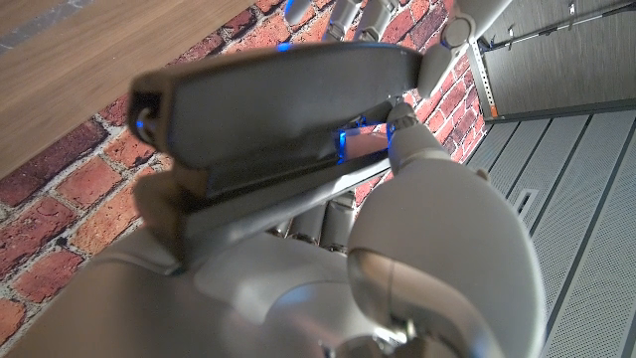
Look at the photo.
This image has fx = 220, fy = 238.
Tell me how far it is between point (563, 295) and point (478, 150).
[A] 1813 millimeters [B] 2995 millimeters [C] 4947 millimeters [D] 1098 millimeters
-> [D]
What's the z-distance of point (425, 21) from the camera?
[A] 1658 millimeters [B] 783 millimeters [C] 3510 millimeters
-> [B]
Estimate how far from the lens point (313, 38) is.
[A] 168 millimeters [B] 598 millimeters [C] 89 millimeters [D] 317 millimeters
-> [B]
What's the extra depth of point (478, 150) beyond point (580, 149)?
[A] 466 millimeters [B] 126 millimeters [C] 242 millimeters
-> [A]
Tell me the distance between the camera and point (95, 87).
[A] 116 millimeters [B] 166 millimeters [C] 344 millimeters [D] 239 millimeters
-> [C]
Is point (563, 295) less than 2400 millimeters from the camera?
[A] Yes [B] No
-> [A]
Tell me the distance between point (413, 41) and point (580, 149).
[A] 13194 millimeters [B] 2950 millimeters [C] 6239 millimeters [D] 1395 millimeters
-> [D]
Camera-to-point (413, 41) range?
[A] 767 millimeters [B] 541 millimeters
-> [A]
